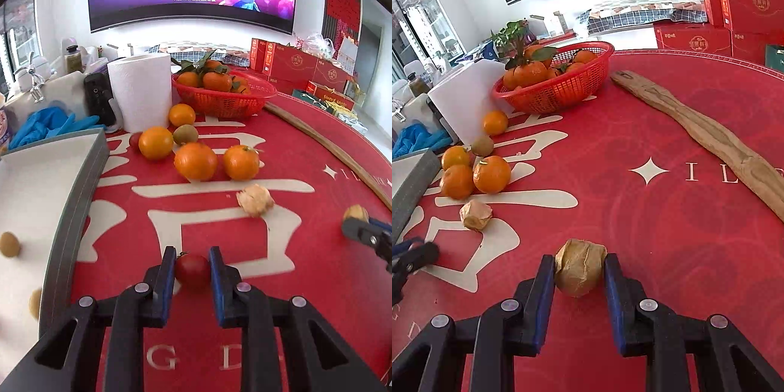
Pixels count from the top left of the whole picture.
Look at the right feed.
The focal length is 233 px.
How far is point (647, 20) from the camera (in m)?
1.053
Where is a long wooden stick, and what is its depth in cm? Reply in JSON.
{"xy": [746, 166], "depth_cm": 13.0}
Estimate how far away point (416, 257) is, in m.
0.153
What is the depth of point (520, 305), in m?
0.075
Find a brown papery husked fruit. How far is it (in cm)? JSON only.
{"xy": [579, 271], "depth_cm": 10.5}
